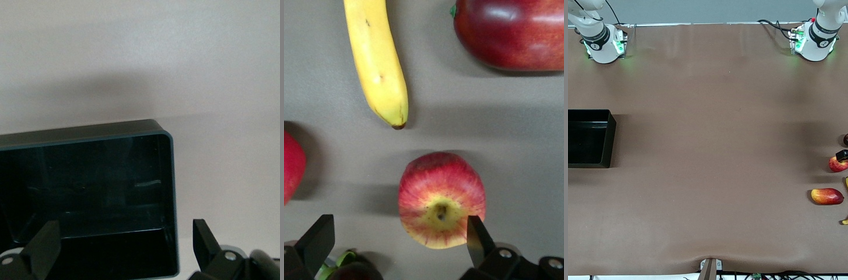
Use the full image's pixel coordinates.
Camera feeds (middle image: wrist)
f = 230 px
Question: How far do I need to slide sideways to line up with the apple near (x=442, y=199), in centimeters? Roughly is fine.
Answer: 3 centimeters to the right, approximately.

